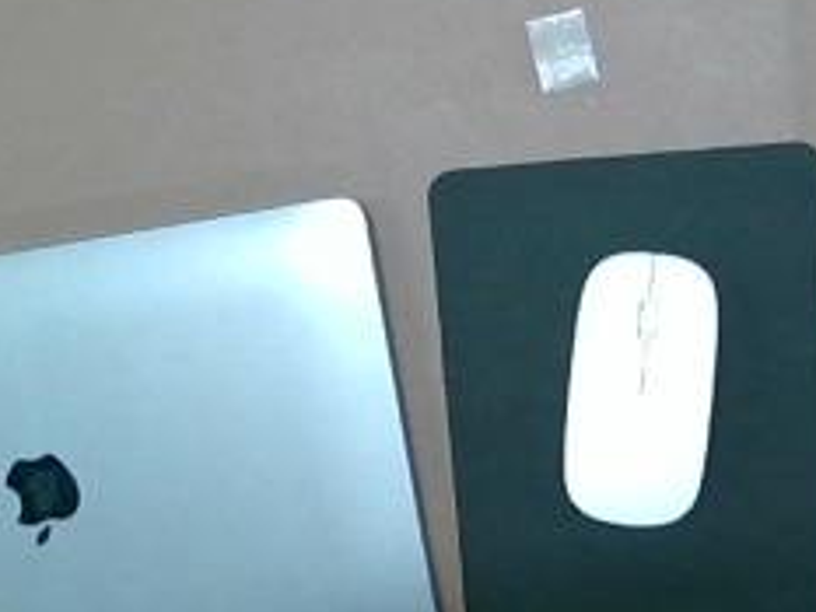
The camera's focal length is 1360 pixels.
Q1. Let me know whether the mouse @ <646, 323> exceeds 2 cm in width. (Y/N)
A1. Y

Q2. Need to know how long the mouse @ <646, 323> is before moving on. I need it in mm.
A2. 115 mm

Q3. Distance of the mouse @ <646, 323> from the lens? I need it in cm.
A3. 56.0 cm

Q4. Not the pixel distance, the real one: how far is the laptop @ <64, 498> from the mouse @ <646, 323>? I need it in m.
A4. 0.253 m

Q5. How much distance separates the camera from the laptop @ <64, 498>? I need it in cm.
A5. 56.6 cm

